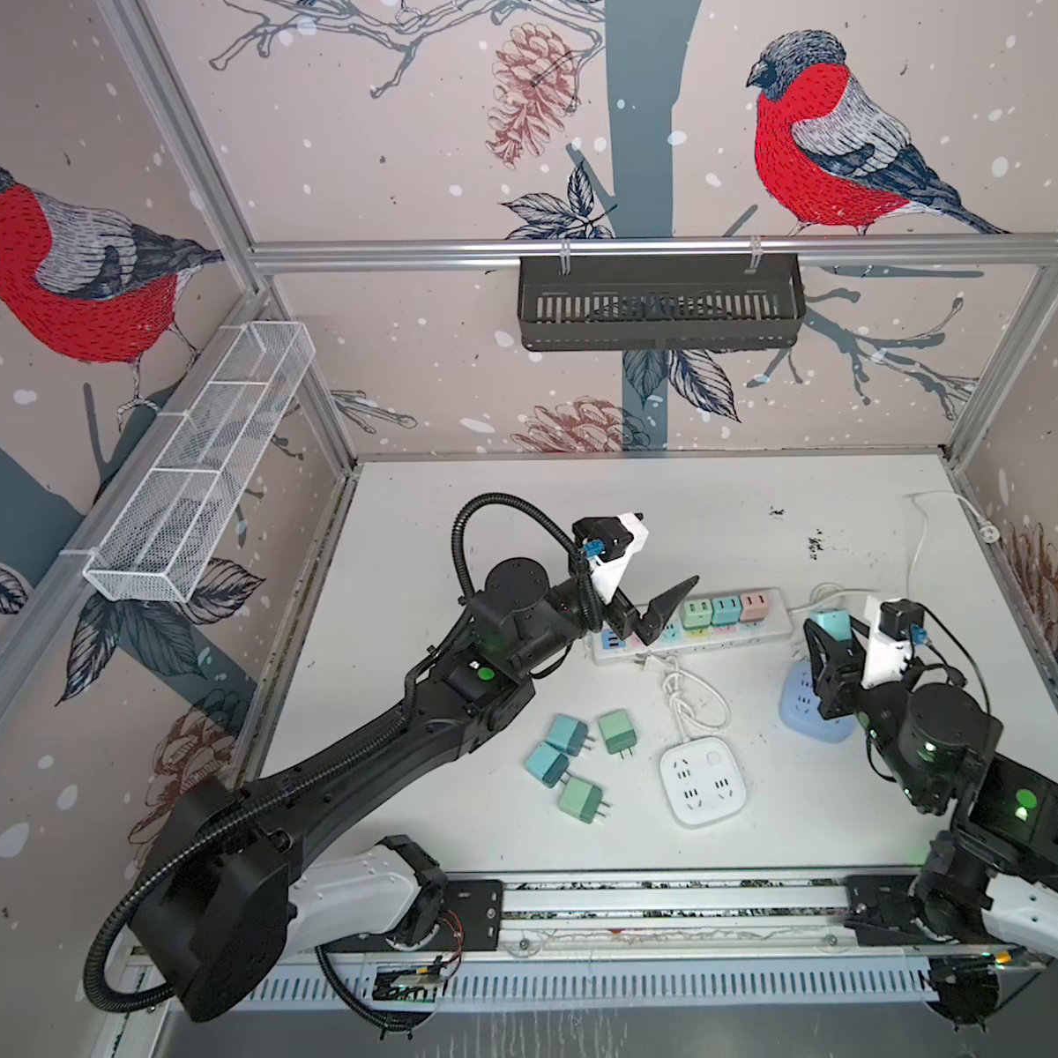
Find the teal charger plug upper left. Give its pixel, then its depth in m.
(569, 733), 0.871 m
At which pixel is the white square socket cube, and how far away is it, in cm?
(703, 778), 82.4 cm
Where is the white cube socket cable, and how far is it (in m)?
(693, 697), 0.924 m
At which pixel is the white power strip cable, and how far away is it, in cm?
(990, 534), 114.4 cm
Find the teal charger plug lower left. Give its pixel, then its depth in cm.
(548, 764), 84.1 cm
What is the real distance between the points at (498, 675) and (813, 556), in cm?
65.8
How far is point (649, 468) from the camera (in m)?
1.249
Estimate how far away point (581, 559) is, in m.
0.662
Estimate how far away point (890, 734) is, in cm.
60.7
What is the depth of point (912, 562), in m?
1.050
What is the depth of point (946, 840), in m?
0.684
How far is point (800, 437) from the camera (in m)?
1.257
